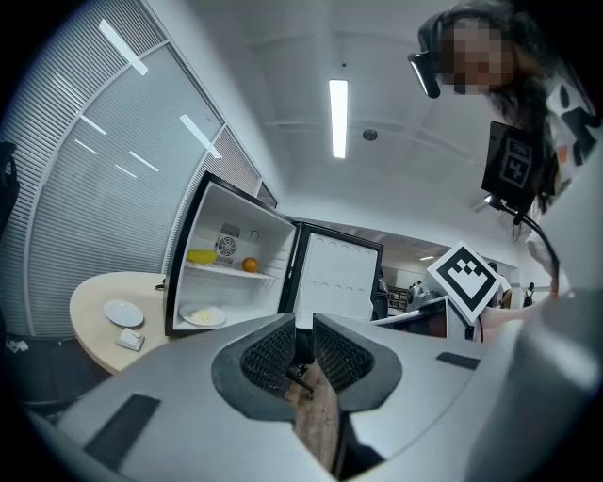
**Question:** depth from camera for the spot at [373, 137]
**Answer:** That's 153.7 centimeters.

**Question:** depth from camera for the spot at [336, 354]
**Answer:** That's 7.5 centimeters.

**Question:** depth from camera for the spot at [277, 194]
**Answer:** That's 291.3 centimeters.

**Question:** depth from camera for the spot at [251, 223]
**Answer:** That's 65.8 centimeters.

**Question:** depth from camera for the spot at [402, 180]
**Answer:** That's 259.3 centimeters.

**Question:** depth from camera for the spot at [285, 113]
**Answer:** That's 176.1 centimeters.

